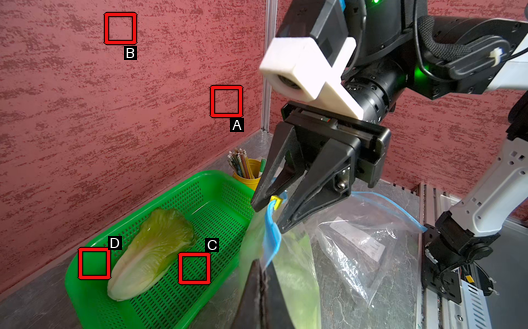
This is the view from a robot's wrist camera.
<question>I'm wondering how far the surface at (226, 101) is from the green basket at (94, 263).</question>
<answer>592mm.</answer>
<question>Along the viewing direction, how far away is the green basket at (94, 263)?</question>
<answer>371mm.</answer>
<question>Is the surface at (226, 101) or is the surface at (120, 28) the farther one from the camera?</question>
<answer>The surface at (226, 101).</answer>
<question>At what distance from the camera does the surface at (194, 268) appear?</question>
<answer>438mm.</answer>
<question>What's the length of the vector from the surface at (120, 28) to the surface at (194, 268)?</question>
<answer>526mm.</answer>
